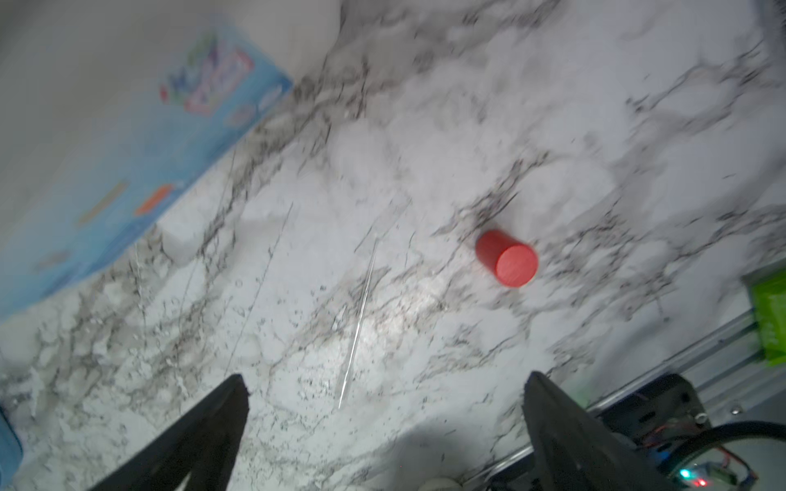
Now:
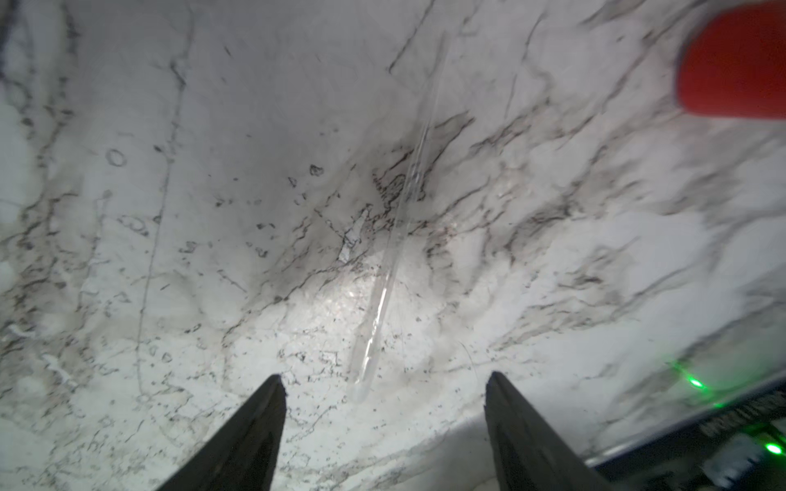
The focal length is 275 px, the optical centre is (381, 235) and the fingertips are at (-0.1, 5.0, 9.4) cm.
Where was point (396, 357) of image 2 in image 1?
[362, 384]
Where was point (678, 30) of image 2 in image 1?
[472, 236]
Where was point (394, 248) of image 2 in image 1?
[359, 323]
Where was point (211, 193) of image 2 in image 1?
[276, 297]
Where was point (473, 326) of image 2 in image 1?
[403, 367]
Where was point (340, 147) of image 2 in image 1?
[334, 279]
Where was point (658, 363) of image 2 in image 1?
[516, 394]
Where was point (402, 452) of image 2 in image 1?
[368, 453]
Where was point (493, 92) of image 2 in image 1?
[398, 259]
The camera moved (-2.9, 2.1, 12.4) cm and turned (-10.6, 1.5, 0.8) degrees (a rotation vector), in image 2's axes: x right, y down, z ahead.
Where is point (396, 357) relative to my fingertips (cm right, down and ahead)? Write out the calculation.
Same point in image 1: (362, 384)
Lens distortion: small
Without the rotation = (362, 384) rotated by (10.6, -1.5, -0.8) degrees = (358, 324)
Parallax in x = 358 - 396 = -38 px
Pixels from centre = 358 - 381 = -23 px
Depth = (focal length * move right - pixels from centre * move ahead) / parallax = (275 * (-2.9) - (-23) * 12.4) / (-38) = (-797.5 - (-285.2)) / (-38) = -512.3 / (-38) = 13.5 cm
Right of the camera ~ 0.8 cm
Down from the camera ~ 5.6 cm
Offset = (right, down, depth) - fingertips = (0.8, 5.6, 13.5) - (-0.1, 5.0, 9.4) = (0.9, 0.6, 4.1) cm
Would the fingertips close on that exact spot? no
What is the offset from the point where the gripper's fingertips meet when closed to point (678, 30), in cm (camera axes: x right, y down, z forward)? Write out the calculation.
Same point in image 1: (472, 236)
Lens distortion: small
Without the rotation = (472, 236) rotated by (10.6, -1.5, -0.8) degrees = (465, 184)
Parallax in x = 465 - 678 = -213 px
Pixels from centre = 465 - 381 = 84 px
Depth = (focal length * move right - pixels from centre * move ahead) / parallax = (275 * (-2.9) - 84 * 12.4) / (-213) = (-797.5 - 1041.6) / (-213) = -1839.1 / (-213) = 8.6 cm
Right of the camera ~ 9.4 cm
Down from the camera ~ -6.0 cm
Offset = (right, down, depth) - fingertips = (9.4, -6.0, 8.6) - (-0.1, 5.0, 9.4) = (9.5, -11.0, -0.8) cm
Would the fingertips close on that exact spot? no
